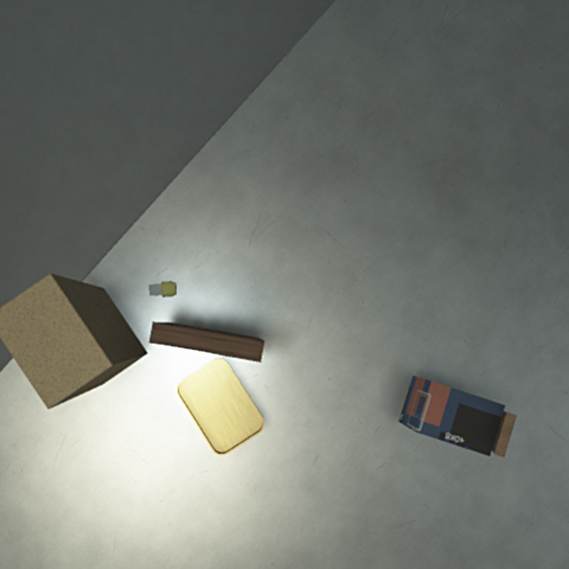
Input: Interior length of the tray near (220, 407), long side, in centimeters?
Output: 10
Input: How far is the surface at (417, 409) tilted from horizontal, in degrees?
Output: 89
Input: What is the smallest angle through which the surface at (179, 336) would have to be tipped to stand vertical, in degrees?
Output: 90
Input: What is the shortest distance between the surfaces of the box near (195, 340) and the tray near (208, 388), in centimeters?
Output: 1
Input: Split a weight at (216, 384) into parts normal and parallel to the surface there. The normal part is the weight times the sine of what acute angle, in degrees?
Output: 90
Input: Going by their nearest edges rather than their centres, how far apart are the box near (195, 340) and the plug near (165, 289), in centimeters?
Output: 3
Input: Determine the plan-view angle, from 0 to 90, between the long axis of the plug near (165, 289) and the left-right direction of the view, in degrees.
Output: 4
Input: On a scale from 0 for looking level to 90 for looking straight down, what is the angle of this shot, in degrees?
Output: 85
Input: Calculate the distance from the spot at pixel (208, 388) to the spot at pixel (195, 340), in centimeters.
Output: 18
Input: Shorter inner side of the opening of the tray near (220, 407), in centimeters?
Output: 7
